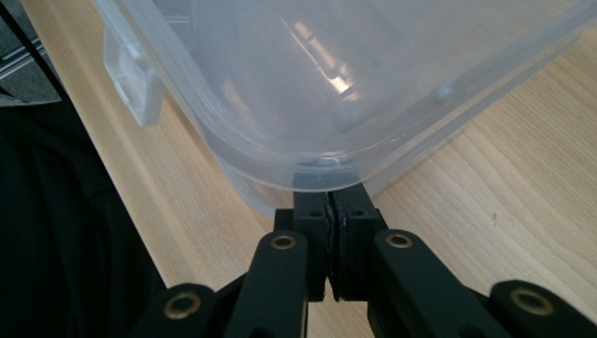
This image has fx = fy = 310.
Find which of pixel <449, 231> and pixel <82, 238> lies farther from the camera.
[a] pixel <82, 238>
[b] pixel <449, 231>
a
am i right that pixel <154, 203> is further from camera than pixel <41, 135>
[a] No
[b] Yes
a
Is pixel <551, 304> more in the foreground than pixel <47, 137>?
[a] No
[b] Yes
b
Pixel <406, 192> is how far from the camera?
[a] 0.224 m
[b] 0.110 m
a
